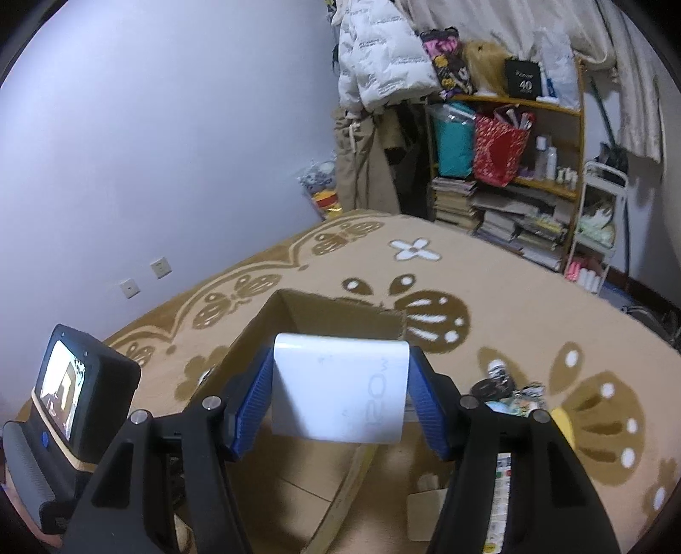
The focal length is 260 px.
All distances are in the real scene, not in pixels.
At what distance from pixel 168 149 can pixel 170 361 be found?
1.001m

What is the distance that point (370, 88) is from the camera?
2.314 feet

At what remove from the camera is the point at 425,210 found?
1.214 metres

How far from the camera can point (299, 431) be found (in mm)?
105

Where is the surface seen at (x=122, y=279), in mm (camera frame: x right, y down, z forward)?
(-1029, -16, 941)

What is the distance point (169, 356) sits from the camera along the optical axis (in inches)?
14.23

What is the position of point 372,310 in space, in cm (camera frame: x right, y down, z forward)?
(3.0, 2.5, 23.2)

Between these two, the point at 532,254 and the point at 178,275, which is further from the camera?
the point at 178,275

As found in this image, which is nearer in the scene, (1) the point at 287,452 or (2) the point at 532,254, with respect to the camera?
(1) the point at 287,452

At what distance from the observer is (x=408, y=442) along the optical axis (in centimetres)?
22.4

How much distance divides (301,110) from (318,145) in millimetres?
219

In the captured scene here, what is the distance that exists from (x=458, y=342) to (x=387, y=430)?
238 mm

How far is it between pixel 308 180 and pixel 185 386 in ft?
3.692

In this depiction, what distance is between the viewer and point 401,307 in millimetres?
367

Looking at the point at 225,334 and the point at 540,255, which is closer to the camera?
the point at 225,334

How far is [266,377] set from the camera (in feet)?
0.329

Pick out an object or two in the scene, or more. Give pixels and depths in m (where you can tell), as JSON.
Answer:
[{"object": "black card", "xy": [525, 83]}, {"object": "white puffer jacket", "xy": [379, 73], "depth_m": 0.639}, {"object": "shelf", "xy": [549, 108]}, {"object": "white block", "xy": [339, 394], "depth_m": 0.106}, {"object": "red bag", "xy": [498, 154], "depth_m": 0.717}, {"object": "teal bag", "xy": [453, 145], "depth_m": 0.854}]

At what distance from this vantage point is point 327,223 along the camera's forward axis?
0.684 metres
